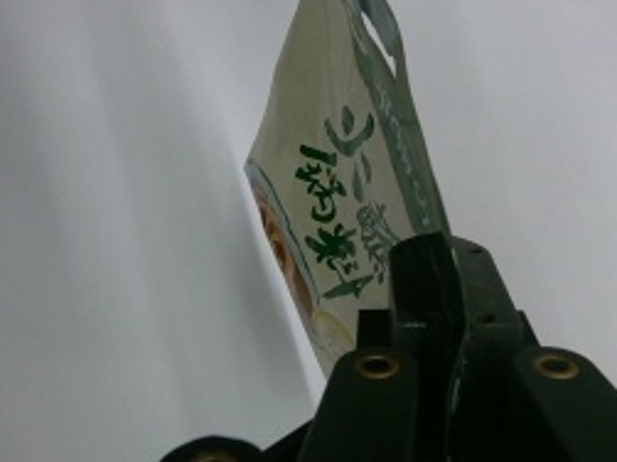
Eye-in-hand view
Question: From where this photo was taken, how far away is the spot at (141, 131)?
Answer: approximately 0.291 meters

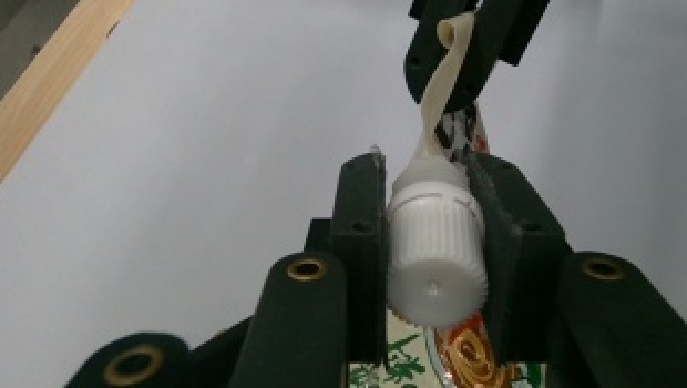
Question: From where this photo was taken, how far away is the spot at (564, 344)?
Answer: approximately 0.069 meters

